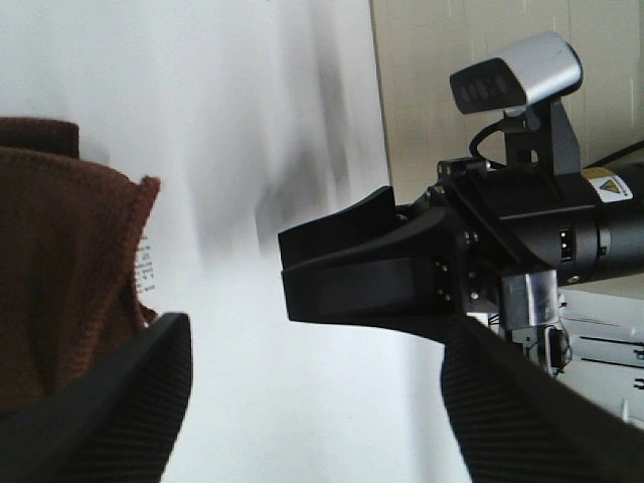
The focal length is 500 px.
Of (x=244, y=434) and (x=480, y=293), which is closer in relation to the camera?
(x=480, y=293)

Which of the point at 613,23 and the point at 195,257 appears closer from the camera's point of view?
the point at 195,257

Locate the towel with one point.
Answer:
(60, 272)

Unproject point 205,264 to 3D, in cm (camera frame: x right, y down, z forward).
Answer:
(-6.0, 2.3, 26.1)

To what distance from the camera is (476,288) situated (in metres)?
0.20

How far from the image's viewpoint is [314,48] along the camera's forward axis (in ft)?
1.11

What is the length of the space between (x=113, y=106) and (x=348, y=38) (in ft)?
0.69

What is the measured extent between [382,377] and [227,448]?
7.05 inches

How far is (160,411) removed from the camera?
99 millimetres

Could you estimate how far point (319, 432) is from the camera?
345 millimetres

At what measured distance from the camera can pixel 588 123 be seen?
34.4 cm

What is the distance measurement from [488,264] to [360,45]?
24.9 cm

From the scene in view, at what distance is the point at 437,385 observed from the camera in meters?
0.51

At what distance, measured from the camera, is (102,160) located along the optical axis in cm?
21.4

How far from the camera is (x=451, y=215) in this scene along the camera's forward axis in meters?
0.21

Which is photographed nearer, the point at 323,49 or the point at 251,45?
the point at 251,45

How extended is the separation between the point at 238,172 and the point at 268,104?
0.05 meters

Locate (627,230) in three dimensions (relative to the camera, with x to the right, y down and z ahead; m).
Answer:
(0.135, 0.005, 0.221)
